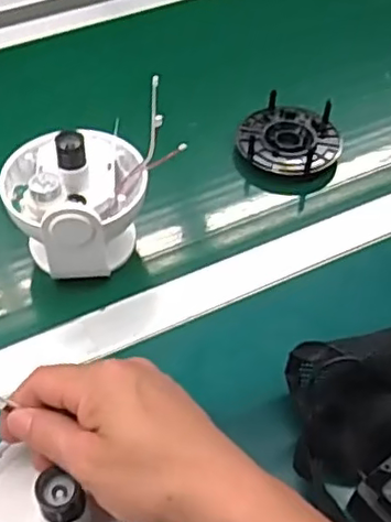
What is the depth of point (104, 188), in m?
0.508
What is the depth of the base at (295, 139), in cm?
68.2
